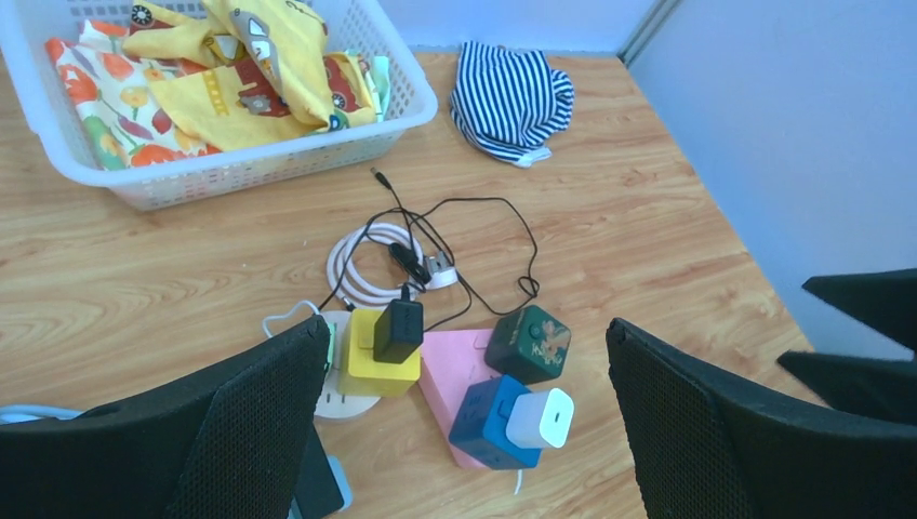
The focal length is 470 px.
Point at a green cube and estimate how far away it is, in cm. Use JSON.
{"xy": [530, 340], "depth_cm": 43.0}
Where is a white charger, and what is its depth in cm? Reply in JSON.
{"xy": [543, 410], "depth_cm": 35.6}
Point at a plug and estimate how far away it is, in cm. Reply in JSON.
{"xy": [399, 324], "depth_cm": 34.5}
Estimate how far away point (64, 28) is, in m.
0.45
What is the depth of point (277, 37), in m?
0.46
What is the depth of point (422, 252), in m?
0.52
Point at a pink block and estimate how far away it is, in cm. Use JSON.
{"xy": [453, 368], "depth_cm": 44.6}
